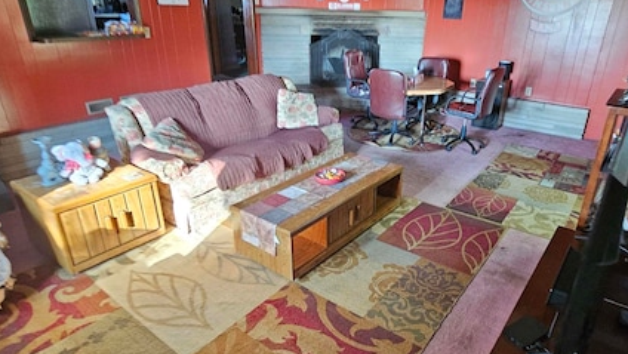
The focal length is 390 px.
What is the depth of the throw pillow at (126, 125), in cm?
273.6
